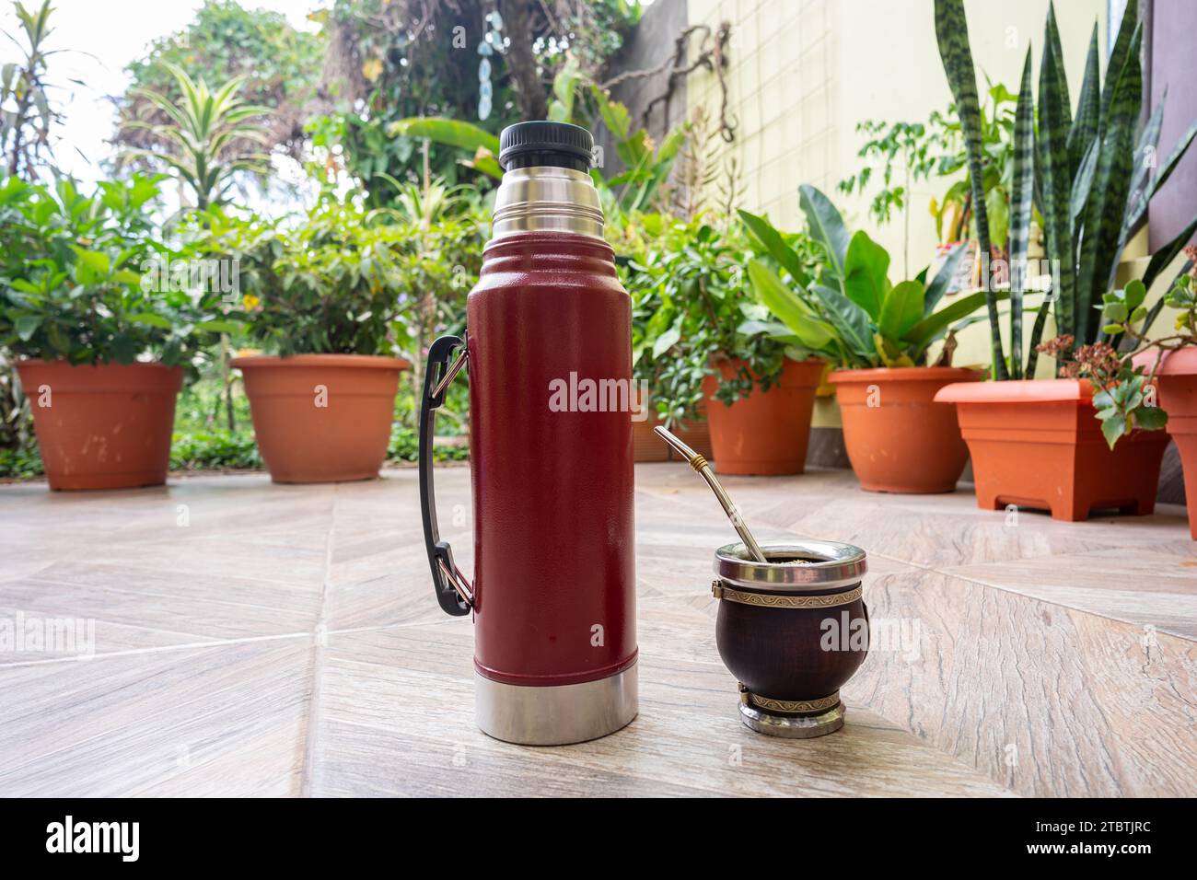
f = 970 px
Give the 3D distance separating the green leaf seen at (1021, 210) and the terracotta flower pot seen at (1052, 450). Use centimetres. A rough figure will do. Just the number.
31

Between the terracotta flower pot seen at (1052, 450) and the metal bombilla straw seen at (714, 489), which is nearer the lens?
metal bombilla straw

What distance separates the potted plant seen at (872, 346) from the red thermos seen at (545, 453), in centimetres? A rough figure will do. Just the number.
102

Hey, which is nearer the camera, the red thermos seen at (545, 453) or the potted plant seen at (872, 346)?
red thermos

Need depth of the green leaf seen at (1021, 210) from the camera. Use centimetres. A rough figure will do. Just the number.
123

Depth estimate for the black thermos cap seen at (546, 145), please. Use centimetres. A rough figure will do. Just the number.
56

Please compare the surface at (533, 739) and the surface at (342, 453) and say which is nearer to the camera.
surface at (533, 739)

